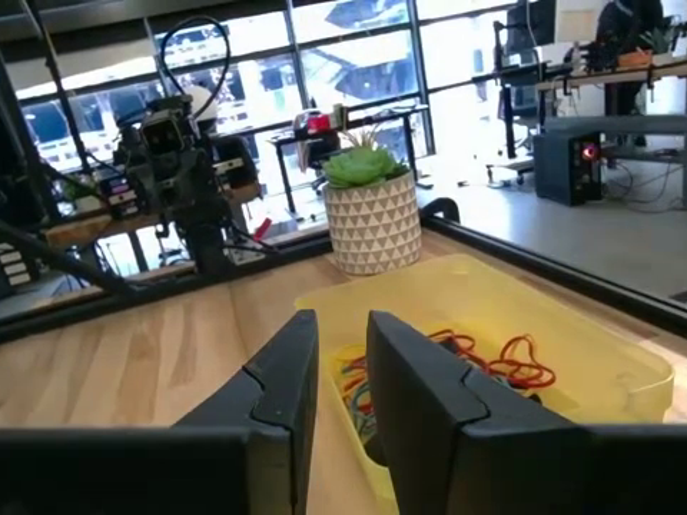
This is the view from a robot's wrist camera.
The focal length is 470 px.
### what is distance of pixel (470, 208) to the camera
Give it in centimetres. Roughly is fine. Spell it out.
three hundred ninety-nine centimetres

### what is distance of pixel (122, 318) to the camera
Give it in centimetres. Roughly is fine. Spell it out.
sixty-eight centimetres

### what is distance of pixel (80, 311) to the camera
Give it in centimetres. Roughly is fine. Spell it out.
sixty-nine centimetres

